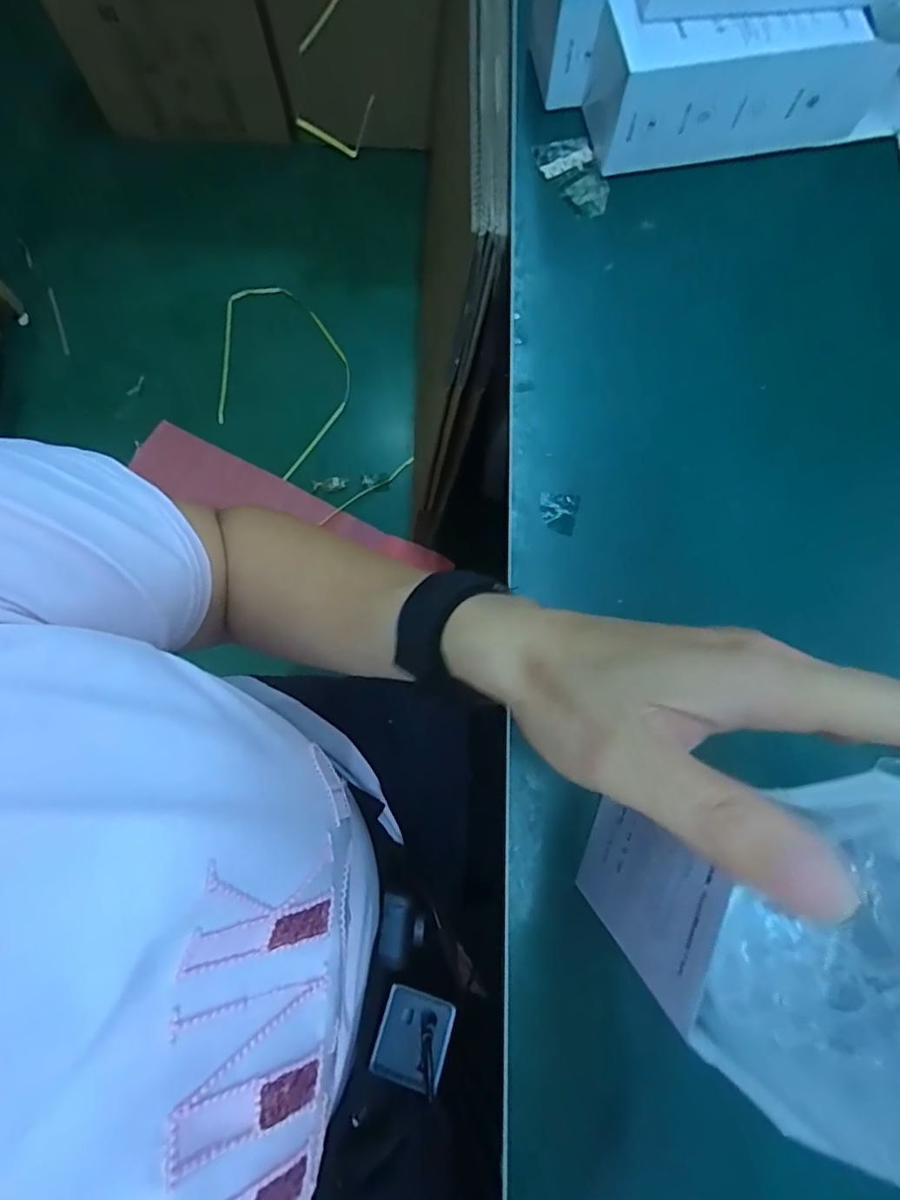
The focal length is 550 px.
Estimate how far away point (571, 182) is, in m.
0.412
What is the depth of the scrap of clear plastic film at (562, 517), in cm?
35.5
